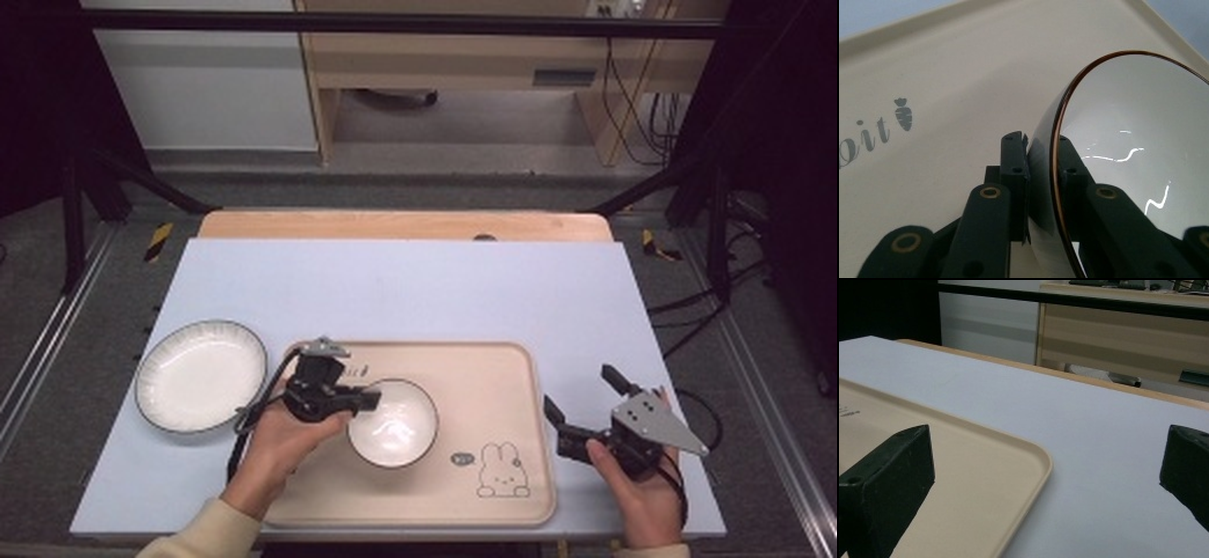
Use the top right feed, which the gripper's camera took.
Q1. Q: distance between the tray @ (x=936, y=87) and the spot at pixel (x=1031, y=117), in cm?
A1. 6.2cm.

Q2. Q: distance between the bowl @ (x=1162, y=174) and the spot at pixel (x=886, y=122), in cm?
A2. 15.1cm.

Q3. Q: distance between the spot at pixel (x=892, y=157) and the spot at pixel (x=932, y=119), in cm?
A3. 2.9cm.

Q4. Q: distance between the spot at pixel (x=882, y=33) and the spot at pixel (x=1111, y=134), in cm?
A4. 14.1cm.

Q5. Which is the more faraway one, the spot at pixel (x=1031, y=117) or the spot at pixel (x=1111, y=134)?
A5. The spot at pixel (x=1031, y=117).

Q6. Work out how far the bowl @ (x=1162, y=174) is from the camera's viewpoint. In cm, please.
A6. 14.2cm.

